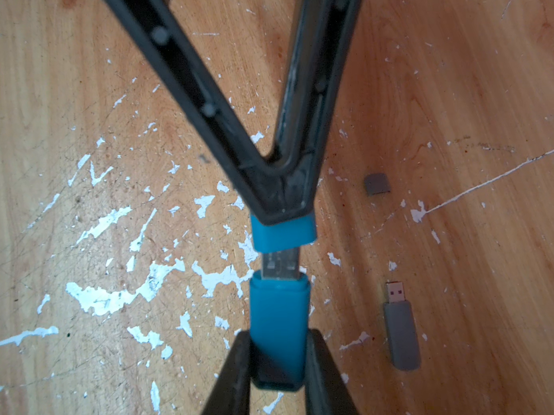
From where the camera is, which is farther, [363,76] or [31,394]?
[363,76]

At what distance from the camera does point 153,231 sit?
0.612ft

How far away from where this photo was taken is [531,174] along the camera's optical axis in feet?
0.768

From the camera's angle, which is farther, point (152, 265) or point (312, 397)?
point (152, 265)

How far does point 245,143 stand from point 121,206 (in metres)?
0.154

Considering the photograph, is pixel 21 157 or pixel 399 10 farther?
pixel 399 10

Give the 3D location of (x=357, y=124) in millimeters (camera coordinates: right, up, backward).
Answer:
(68, 65, -220)

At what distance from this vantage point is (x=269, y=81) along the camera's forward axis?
0.709 ft

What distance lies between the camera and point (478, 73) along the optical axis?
0.807 feet

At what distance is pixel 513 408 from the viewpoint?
0.648ft

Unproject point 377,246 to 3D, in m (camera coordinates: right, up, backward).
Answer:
(0.076, -0.027, -0.205)

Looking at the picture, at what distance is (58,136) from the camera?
7.44 inches

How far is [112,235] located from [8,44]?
158 mm

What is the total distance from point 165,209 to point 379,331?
6.78 inches

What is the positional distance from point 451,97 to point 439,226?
11.3 centimetres

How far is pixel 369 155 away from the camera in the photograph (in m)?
0.217

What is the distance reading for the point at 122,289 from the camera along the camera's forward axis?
0.178 metres
